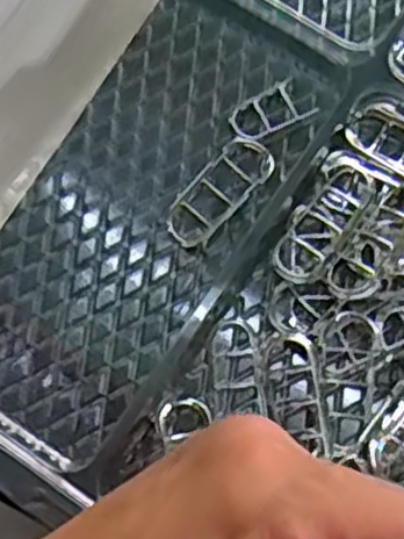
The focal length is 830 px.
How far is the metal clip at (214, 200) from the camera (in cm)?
34.3
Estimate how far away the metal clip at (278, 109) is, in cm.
35.0
